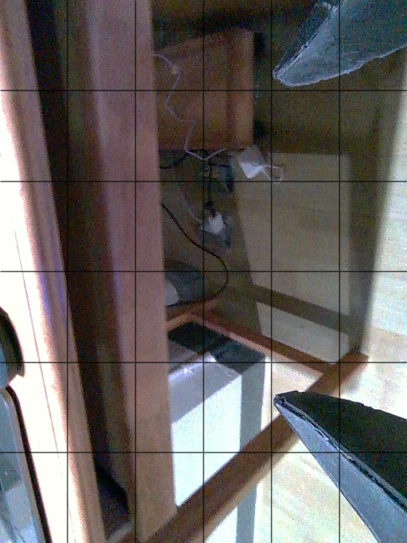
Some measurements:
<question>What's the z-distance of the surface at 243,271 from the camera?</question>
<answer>1127 millimeters</answer>
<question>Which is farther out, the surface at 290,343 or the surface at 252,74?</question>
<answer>the surface at 290,343</answer>
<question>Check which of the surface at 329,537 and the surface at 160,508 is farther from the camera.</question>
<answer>the surface at 329,537</answer>
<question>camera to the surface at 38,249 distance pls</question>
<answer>223 millimeters</answer>
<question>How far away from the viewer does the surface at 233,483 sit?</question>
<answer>570 millimeters</answer>
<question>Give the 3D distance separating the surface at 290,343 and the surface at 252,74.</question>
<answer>702 millimeters</answer>
